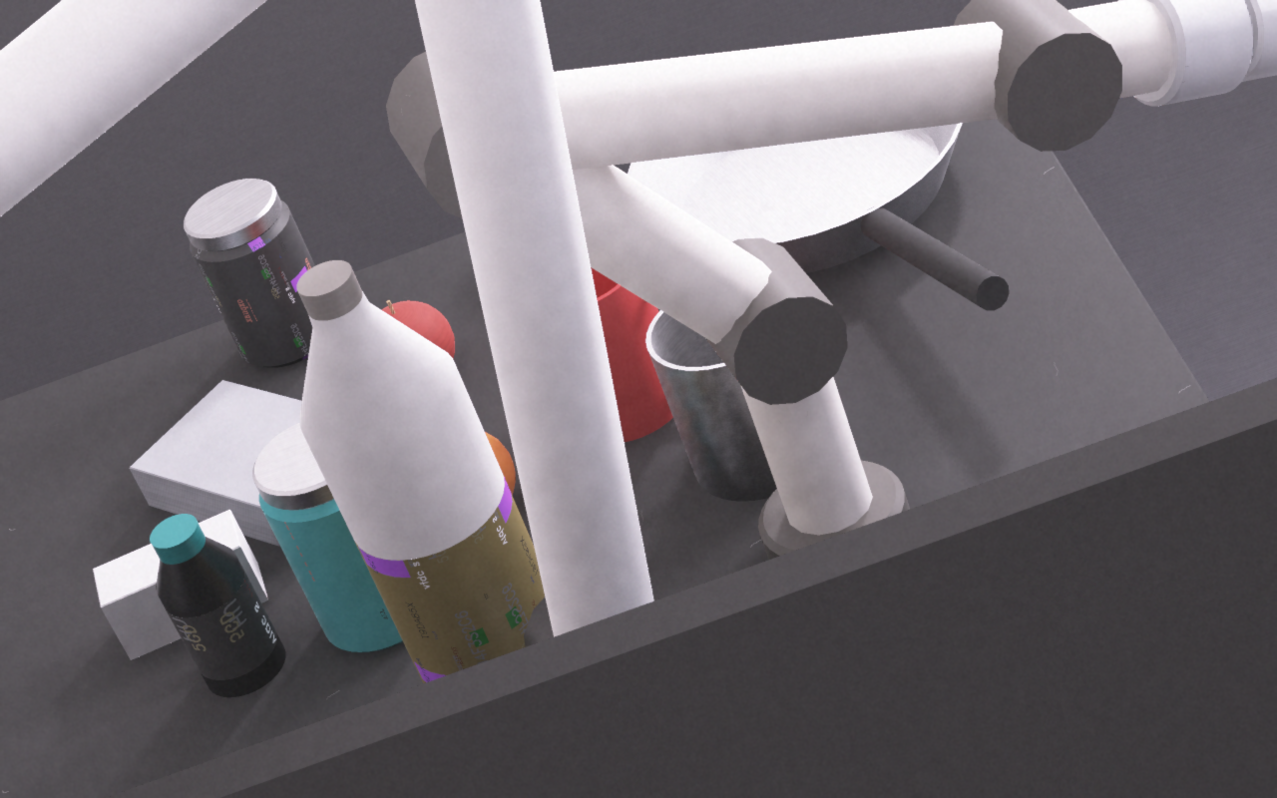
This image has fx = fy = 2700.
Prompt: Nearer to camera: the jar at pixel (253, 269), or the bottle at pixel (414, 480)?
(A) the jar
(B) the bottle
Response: (B)

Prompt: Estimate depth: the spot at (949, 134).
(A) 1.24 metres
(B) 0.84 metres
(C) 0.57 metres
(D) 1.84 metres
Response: (D)

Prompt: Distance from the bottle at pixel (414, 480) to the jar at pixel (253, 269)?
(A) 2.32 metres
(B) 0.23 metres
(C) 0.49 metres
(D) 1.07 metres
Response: (C)

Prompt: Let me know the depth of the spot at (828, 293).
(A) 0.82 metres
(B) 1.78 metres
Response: (B)

